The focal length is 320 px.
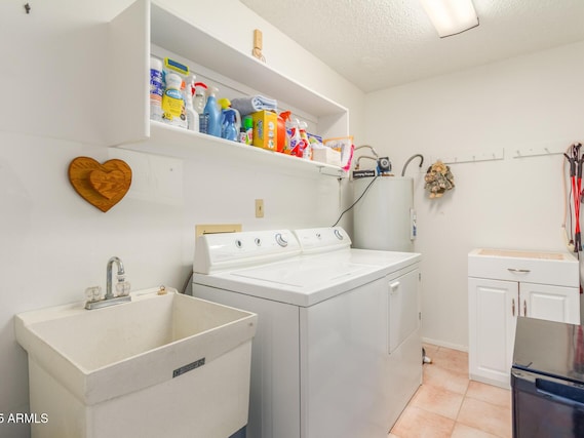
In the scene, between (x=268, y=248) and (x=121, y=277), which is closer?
(x=121, y=277)

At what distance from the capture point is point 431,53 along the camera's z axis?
235 centimetres

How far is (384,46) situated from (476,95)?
93 centimetres

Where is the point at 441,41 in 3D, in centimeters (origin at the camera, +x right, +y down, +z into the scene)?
(105, -125, 218)

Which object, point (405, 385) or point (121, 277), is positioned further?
point (405, 385)

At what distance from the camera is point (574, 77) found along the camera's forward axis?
2175 mm

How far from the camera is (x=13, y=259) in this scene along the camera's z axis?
1061 millimetres

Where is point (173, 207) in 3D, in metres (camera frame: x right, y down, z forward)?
(-0.55, -0.05, 1.49)

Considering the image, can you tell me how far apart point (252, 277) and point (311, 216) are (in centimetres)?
106

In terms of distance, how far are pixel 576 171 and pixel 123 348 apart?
9.45ft

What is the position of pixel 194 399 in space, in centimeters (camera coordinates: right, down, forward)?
(-27, 50, 88)

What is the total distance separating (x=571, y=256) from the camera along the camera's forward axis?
2.06m

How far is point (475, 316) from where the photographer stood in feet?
7.10

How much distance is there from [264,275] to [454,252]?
77.2 inches

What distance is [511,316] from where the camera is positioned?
2.04m

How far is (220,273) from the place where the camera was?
1442mm

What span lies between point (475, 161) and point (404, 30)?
1.20 meters

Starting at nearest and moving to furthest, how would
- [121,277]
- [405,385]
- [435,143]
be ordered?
[121,277] → [405,385] → [435,143]

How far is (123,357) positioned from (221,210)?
795 mm

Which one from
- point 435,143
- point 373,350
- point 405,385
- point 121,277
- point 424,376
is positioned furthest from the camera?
point 435,143

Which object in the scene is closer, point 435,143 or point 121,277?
point 121,277

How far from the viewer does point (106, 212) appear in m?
1.27

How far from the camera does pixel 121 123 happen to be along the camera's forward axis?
118 centimetres
